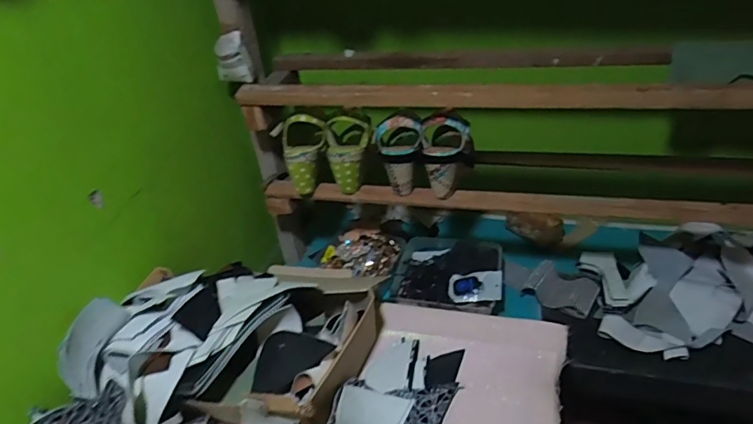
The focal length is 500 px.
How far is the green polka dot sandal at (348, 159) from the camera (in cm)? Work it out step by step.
Endpoints: (350, 115), (345, 194)
Actual span ≈ 14.2 cm
Span in pixels = √((350 - 345)² + (194 - 115)²) = 79 px
Distance = focal length · actual span / span in pixels = 500 · 14.2 / 79 = 89.9 cm
